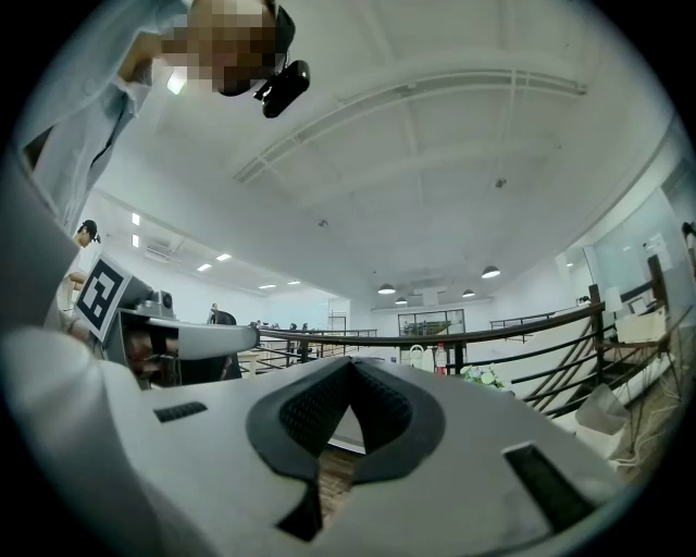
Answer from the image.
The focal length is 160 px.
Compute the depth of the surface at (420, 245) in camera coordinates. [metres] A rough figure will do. About 4.61 metres
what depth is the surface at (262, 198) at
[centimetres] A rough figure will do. About 269 centimetres
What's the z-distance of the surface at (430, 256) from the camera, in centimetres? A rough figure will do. About 506 centimetres
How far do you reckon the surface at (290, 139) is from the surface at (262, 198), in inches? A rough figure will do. About 51 inches
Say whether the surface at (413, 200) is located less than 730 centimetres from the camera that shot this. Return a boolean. True
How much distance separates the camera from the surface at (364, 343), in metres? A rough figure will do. About 1.32 metres
